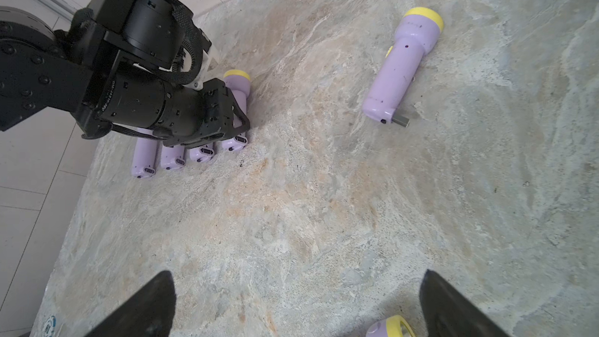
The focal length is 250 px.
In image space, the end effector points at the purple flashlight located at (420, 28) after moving up.
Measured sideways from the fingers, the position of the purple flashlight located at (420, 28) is 13.9 centimetres to the right.
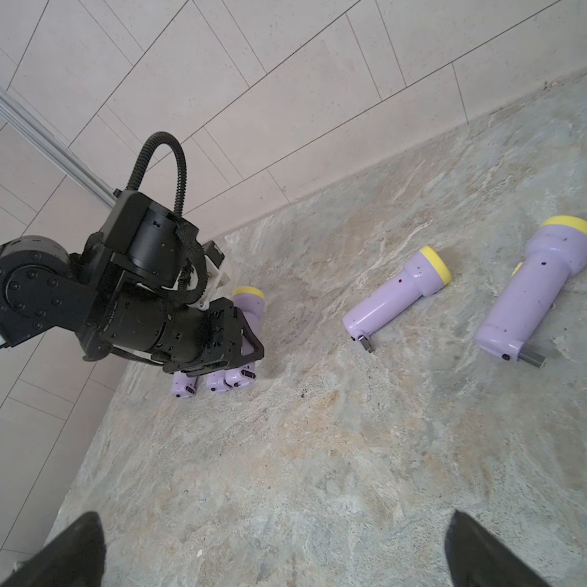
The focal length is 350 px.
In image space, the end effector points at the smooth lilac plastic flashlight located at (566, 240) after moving up.
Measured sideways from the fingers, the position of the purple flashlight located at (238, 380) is 4.4 centimetres to the left.
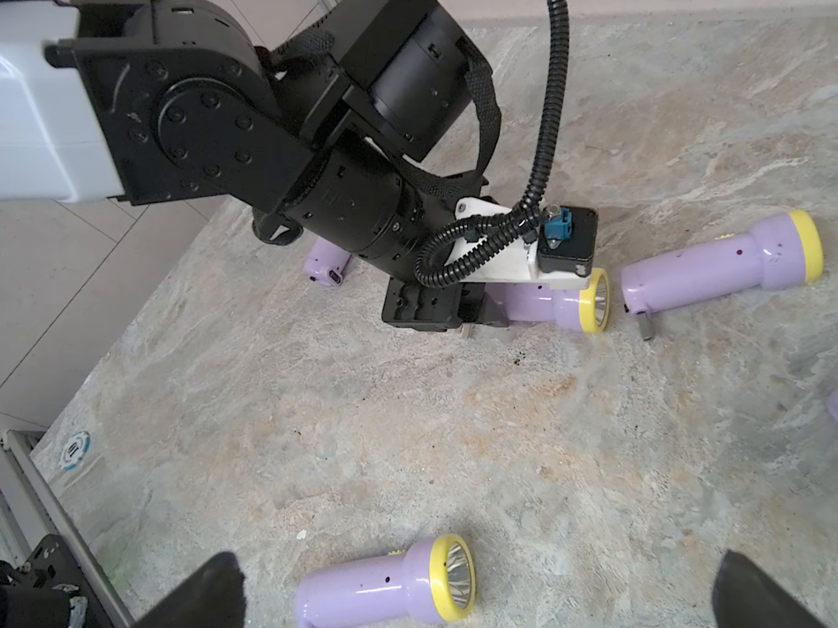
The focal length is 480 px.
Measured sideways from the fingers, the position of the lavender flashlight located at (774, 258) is 19.2 centimetres to the right.
